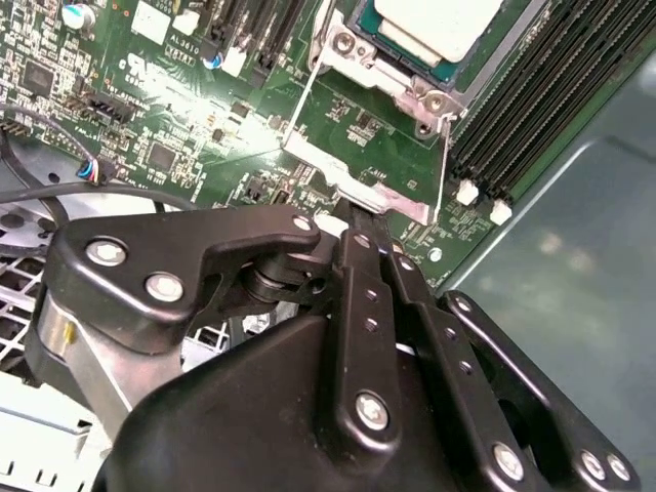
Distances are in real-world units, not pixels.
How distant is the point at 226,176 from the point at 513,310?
0.147 m

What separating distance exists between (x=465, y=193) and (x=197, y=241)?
135 millimetres

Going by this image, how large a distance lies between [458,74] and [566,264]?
0.297 feet

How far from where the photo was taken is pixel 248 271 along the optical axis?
11.1 cm

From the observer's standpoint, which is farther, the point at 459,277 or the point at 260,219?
the point at 459,277

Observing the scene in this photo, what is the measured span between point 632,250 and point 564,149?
0.070 meters

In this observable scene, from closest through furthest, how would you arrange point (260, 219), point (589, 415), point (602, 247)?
1. point (260, 219)
2. point (589, 415)
3. point (602, 247)

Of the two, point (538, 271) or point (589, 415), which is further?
point (538, 271)

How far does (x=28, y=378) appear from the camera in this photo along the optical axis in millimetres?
167

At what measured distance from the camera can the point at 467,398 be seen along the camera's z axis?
0.075 metres

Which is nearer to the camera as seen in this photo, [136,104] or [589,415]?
[589,415]

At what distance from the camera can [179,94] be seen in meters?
0.178

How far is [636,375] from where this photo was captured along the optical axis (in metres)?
0.122

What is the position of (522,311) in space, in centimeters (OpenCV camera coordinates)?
(8.4, 2.9, 17.4)

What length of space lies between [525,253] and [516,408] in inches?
4.13

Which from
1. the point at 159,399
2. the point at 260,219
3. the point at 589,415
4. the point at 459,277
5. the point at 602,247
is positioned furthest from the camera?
the point at 459,277

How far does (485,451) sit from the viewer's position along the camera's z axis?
6.4 cm

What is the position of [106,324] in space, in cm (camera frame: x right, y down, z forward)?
(-3.6, 1.3, 6.6)

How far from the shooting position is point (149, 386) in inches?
2.56

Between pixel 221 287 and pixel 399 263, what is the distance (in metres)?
0.056

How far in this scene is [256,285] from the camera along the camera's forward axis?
11.1 centimetres

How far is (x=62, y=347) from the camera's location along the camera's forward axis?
2.84 inches

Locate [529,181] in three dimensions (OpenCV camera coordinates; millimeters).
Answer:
(99, -30, 198)
